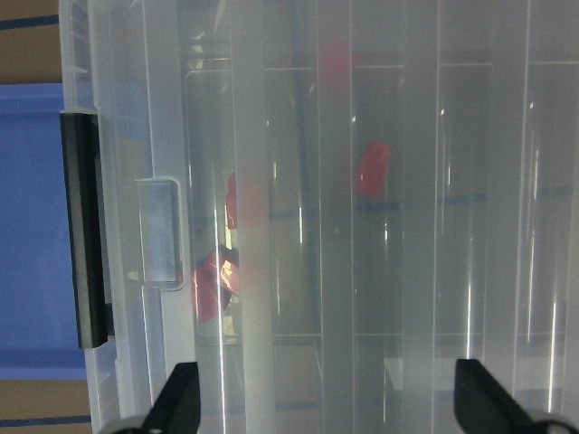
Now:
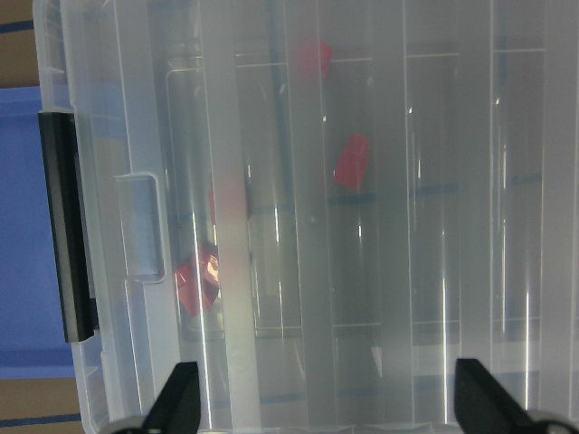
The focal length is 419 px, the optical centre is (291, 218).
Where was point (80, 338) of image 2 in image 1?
[94, 344]
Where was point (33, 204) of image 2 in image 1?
[43, 202]
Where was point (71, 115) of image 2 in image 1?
[94, 116]
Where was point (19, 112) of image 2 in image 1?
[32, 108]
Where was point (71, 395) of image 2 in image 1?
[75, 397]
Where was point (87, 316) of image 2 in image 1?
[102, 322]
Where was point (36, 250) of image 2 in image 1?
[45, 248]
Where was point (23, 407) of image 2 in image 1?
[25, 408]
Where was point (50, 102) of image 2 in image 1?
[72, 102]
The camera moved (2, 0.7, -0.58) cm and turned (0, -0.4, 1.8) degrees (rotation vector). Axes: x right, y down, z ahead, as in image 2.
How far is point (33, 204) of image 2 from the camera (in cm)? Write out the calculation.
In image 1: (43, 202)
Lens distortion: small
With the camera's turn undone = (43, 202) rotated by (0, 0.4, -1.8) degrees = (47, 210)
Parallax in x = 47 − 33 = 14 px
Pixels from centre = 47 − 291 = -244 px
Depth = (focal length × move right − pixels from centre × move ahead) ÷ parallax = (419 × 2 − (-244) × (-0.58)) ÷ 14 = (838 − 141.52) ÷ 14 = 696.48 ÷ 14 = 49.7 cm
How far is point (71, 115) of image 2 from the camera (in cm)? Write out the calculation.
In image 1: (94, 116)
Lens distortion: small
With the camera's turn undone = (94, 116) rotated by (0, 0.4, -1.8) degrees = (94, 123)
Parallax in x = 94 − 71 = 23 px
Pixels from centre = 94 − 291 = -197 px
Depth = (focal length × move right − pixels from centre × move ahead) ÷ parallax = (419 × 2 − (-197) × (-0.58)) ÷ 23 = (838 − 114.26) ÷ 23 = 723.74 ÷ 23 = 31.5 cm
